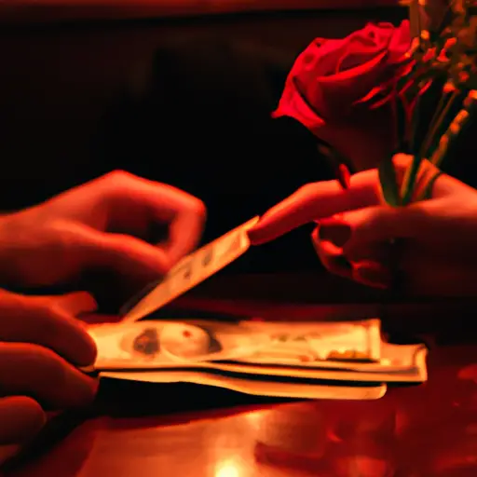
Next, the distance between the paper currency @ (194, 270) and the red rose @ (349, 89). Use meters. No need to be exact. It's about 0.11 meters.
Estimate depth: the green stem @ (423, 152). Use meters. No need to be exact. The green stem @ (423, 152) sits about 0.49 meters away.
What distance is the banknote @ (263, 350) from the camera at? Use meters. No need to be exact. Looks like 0.45 meters.
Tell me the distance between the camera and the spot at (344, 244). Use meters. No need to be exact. Somewhere near 0.50 meters.
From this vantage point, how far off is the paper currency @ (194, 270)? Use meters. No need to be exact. Somewhere near 0.49 meters.
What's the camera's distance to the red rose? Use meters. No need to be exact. The depth is 0.47 meters.
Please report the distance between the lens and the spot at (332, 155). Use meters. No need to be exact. It's 0.50 meters away.
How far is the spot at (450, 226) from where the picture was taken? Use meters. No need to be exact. Around 0.50 meters.
